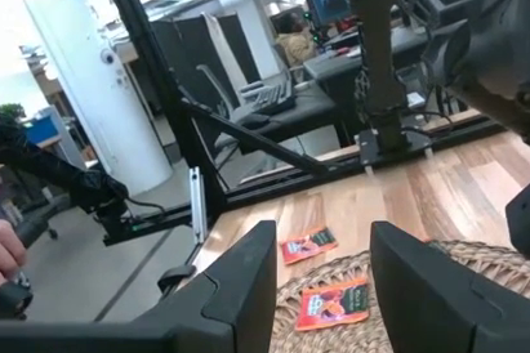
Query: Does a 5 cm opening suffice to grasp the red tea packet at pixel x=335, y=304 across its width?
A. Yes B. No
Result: B
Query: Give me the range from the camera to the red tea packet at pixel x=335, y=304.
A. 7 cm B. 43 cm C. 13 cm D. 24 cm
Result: B
